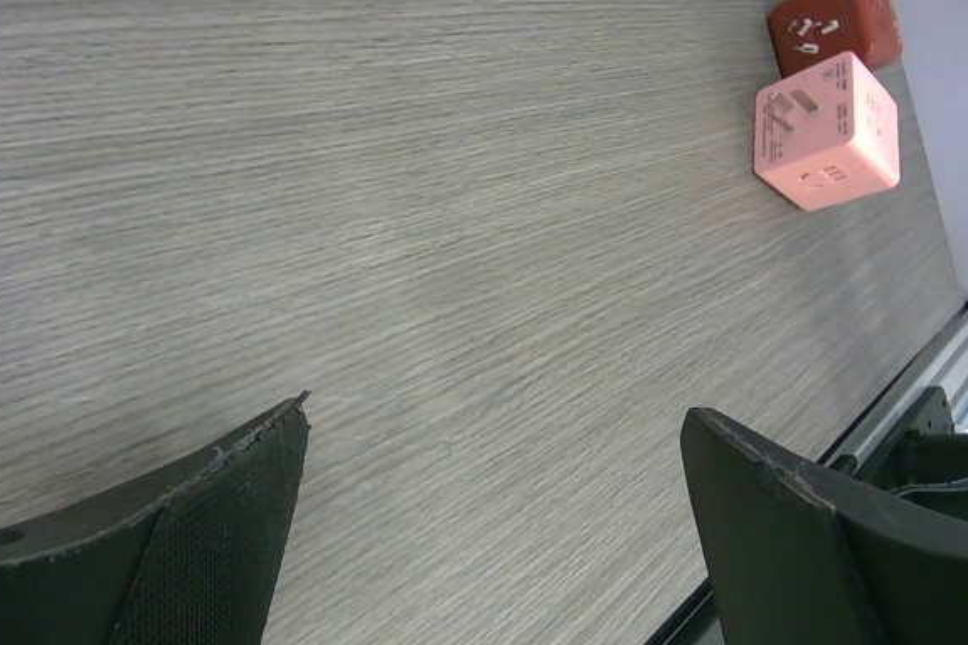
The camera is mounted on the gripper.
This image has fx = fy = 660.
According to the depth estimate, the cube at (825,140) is 35.7 centimeters from the camera.
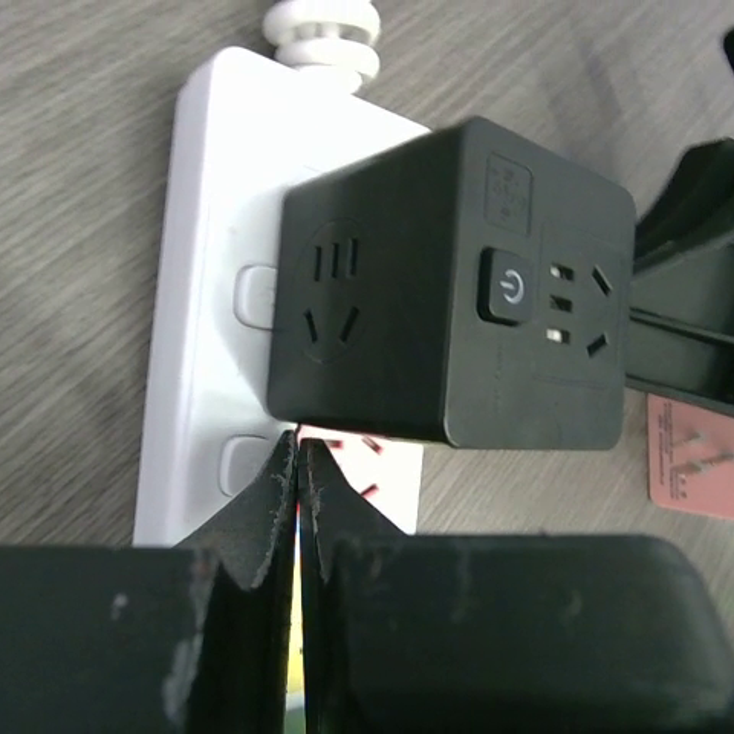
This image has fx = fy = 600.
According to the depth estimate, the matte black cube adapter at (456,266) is 10.3 centimeters from the camera.
